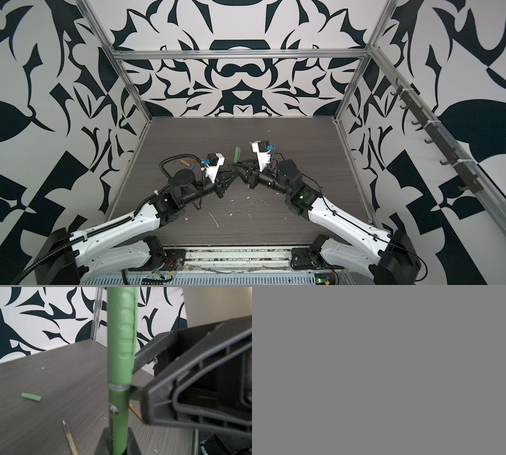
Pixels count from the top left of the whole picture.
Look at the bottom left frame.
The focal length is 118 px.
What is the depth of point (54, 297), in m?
0.55
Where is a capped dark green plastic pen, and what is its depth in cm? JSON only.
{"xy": [119, 358], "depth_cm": 5.5}
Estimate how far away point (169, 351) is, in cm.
10.8
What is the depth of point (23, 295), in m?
0.46
